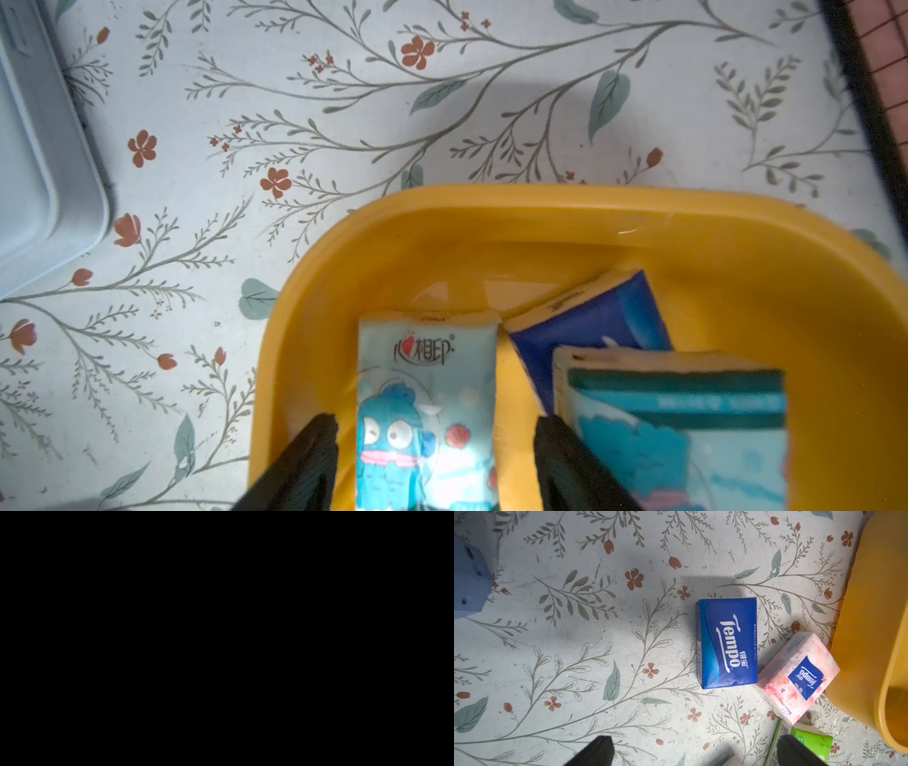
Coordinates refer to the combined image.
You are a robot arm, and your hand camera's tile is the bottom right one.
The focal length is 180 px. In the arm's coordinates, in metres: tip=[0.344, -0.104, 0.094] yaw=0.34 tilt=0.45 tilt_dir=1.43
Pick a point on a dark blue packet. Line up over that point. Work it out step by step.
Dark blue packet: at (727, 643)
Where the gripper would land: (674, 693)
Gap right in the image ≈ 0.042 m
Gap up in the image ≈ 0.048 m
Image right, in the arm's axes = (cos(yaw), sin(yaw)) = (cos(0.34), sin(0.34)) = (0.943, 0.333)
Image up, in the arm's axes = (-sin(yaw), cos(yaw)) = (-0.333, 0.943)
Move = gap right × image right + gap up × image up = 0.042 × (0.943, 0.333) + 0.048 × (-0.333, 0.943) = (0.024, 0.059) m
New position = tip + move = (0.344, -0.104) + (0.024, 0.059) = (0.368, -0.045) m
Distance to move = √(0.024² + 0.059²) = 0.064 m
Lined up before the move (within 0.02 m)? 0.064 ≥ 0.02, so no
